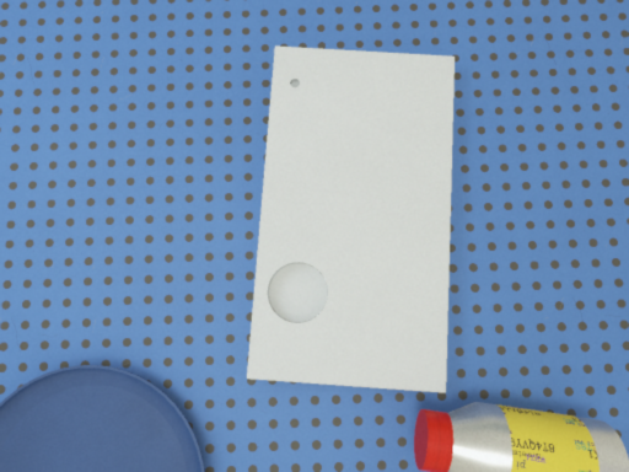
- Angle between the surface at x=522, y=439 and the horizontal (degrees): 32
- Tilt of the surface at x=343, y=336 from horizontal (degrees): 0
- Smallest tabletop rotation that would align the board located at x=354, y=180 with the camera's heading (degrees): 8
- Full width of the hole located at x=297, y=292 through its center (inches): 1.4
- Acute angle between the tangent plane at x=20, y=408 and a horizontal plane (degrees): 25
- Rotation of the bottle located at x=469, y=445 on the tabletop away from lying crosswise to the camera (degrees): 8
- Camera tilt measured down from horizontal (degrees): 82
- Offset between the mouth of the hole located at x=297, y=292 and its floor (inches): 0.4
